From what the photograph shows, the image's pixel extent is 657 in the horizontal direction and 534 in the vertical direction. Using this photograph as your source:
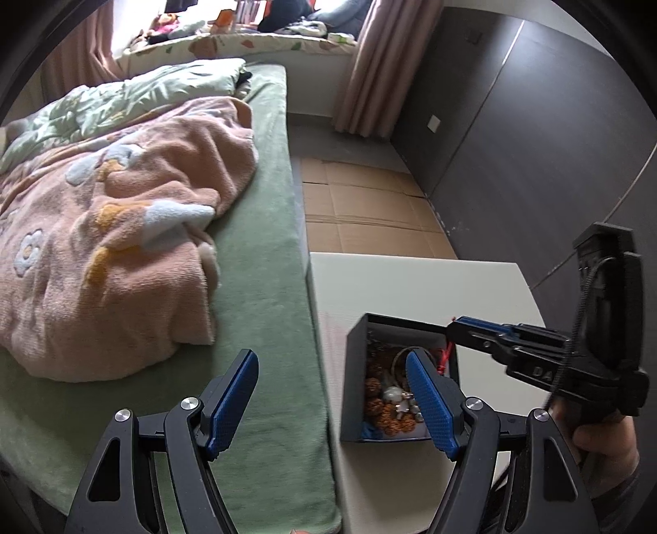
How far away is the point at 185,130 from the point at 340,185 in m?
0.936

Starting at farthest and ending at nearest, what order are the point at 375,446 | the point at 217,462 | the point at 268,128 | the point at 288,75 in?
the point at 288,75 > the point at 268,128 > the point at 375,446 > the point at 217,462

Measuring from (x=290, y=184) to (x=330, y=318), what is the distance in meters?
0.260

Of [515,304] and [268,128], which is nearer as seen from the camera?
[515,304]

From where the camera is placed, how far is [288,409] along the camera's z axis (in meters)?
0.219

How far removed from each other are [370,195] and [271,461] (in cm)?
116.8

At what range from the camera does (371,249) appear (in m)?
0.971

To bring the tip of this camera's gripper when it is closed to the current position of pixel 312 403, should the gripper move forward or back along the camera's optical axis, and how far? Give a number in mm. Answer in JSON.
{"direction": "forward", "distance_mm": 99}

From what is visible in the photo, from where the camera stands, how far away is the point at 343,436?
0.200 meters

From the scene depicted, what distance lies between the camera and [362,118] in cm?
133.0

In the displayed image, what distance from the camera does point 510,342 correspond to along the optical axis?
0.144 meters

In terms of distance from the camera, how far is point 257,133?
1.548 ft

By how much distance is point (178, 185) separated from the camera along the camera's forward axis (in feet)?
0.834

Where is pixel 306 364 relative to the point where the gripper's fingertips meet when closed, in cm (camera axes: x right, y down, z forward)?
(-2.5, 4.6, 12.1)

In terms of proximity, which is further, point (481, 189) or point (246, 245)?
point (481, 189)

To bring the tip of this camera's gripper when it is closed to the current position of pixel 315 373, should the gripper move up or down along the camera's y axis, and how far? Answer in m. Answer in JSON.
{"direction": "down", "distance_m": 0.056}

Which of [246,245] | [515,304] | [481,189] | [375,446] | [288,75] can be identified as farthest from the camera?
[288,75]

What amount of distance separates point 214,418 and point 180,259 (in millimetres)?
180

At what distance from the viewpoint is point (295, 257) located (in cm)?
32.0

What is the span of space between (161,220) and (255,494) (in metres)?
0.274

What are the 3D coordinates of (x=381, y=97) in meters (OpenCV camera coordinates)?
(0.303, -1.129, 1.189)

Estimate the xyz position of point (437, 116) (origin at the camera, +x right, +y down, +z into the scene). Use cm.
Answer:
(58.2, -91.9, 106.5)

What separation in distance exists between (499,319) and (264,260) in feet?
1.202

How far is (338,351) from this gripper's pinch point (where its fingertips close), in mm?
137

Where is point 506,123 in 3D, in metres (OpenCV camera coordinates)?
(0.698, -0.644, 0.667)

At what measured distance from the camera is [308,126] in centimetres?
144.7

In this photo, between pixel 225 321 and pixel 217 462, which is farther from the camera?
pixel 225 321
